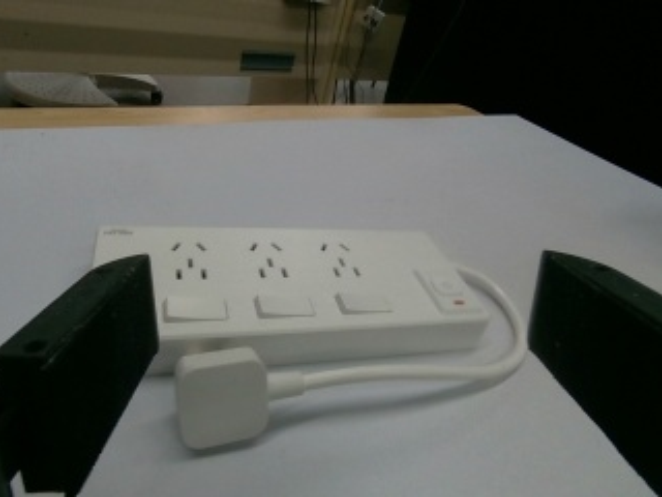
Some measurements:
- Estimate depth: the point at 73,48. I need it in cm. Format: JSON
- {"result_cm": 122}
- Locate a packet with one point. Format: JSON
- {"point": null}
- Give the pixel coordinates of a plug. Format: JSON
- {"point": [220, 396]}
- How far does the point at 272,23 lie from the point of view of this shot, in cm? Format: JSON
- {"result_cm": 149}
